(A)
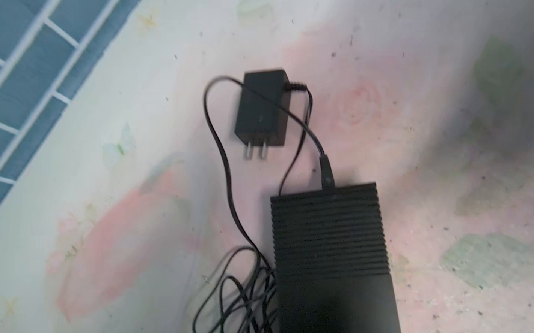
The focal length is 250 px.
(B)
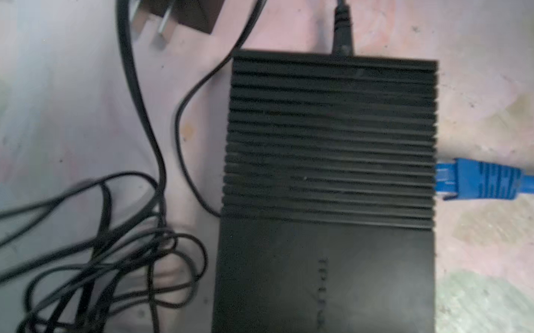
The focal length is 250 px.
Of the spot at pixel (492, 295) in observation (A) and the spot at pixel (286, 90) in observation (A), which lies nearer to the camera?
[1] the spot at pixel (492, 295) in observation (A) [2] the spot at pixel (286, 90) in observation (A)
1
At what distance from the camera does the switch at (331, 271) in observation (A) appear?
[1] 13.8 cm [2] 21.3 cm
1
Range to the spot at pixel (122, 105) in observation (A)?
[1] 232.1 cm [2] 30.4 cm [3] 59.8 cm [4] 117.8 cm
2
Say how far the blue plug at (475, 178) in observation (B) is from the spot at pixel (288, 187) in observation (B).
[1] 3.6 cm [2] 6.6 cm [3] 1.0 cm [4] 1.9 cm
2
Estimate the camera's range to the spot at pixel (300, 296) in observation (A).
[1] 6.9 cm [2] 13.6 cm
2
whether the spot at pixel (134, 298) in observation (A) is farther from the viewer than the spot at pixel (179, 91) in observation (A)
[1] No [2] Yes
1
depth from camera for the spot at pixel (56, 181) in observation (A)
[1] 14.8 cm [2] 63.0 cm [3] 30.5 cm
3
